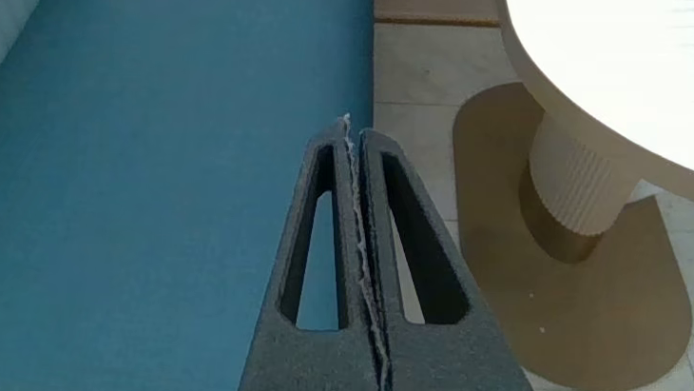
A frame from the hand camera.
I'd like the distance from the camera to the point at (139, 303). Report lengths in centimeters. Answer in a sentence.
The camera is separated from the point at (139, 303) by 60.6 cm.

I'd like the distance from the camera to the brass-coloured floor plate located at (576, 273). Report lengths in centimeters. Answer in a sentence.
The camera is separated from the brass-coloured floor plate located at (576, 273) by 118.5 cm.

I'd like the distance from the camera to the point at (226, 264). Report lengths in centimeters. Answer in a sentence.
The camera is separated from the point at (226, 264) by 63.6 cm.

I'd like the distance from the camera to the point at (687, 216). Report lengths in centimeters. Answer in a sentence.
The camera is separated from the point at (687, 216) by 127.2 cm.

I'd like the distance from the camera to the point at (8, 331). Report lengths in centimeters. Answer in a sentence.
The camera is separated from the point at (8, 331) by 58.2 cm.

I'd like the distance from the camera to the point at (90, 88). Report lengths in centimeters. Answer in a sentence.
The camera is separated from the point at (90, 88) by 80.0 cm.

